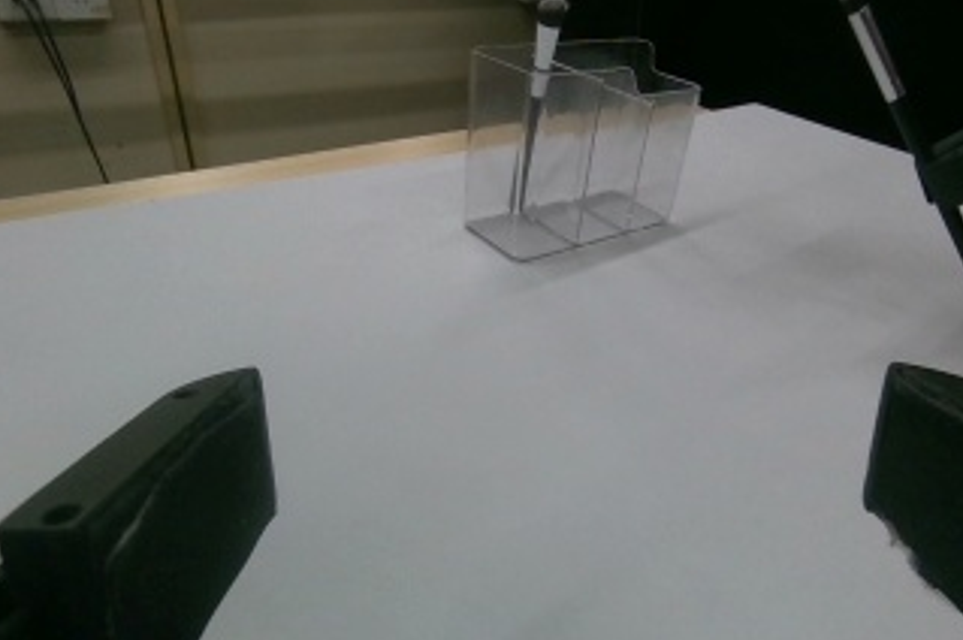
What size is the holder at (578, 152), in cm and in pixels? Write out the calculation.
Physical size ≈ 11.7 cm
Opposite edges: (582, 43), (582, 243)
Size in pixels = 243 − 43 = 200 px
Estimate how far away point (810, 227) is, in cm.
43.7
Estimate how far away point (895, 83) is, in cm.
27.2
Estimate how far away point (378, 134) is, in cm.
165.7
